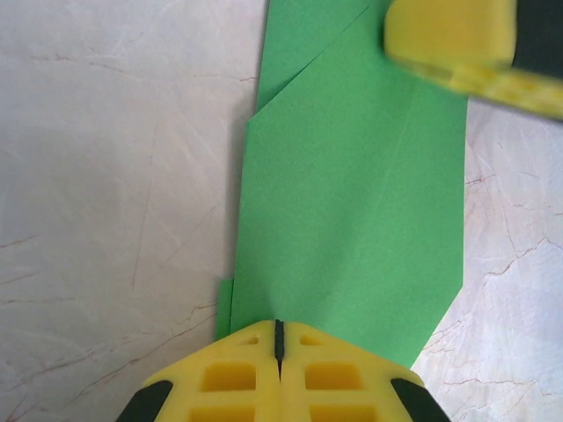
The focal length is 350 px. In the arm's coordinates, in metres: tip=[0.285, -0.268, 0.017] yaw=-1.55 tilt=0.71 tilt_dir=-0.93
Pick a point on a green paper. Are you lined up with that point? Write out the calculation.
Green paper: pixel (350, 248)
Where the gripper would land if lowered vertically: (272, 338)
Offset right in the picture ≈ 0.027 m
Offset up in the picture ≈ 0.023 m
Picture right, in the arm's axes = (cos(yaw), sin(yaw)) = (cos(-1.55), sin(-1.55)) = (0.021, -1.000)
Picture up, in the arm's axes = (-sin(yaw), cos(yaw)) = (1.000, 0.021)
Move = offset right × picture right + offset up × picture up = 0.027 × (0.021, -1.000) + 0.023 × (1.000, 0.021) = (0.024, -0.027) m
Target = tip + move = (0.285, -0.268) + (0.024, -0.027) = (0.309, -0.295) m
Length of the move = √(0.024² + (-0.027)²) = 0.036 m
Lined up (within 0.02 m)? 0.036 ≥ 0.02, so no
